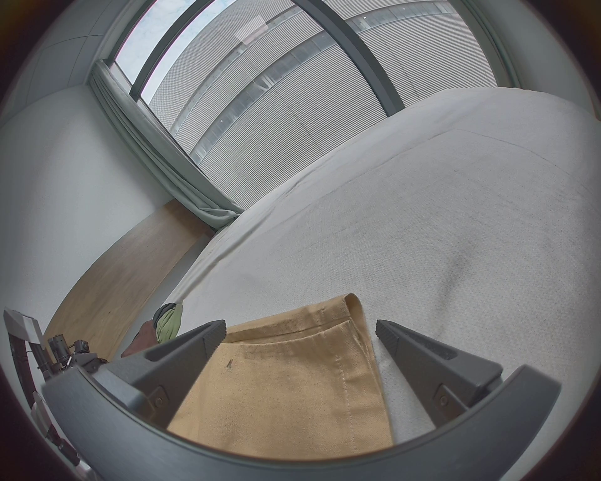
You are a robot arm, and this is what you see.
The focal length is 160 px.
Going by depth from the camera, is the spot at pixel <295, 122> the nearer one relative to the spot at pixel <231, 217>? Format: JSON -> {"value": true}
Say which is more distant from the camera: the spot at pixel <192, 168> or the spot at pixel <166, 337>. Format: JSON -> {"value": "spot at pixel <192, 168>"}
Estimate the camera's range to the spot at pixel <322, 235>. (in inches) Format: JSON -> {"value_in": 9.1}
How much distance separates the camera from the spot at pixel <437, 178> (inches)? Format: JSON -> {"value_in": 5.9}
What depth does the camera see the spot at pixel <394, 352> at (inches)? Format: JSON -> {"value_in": 2.6}
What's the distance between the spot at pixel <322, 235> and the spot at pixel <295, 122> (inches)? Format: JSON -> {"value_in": 38.5}
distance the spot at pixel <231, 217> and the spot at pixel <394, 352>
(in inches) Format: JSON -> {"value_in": 49.3}
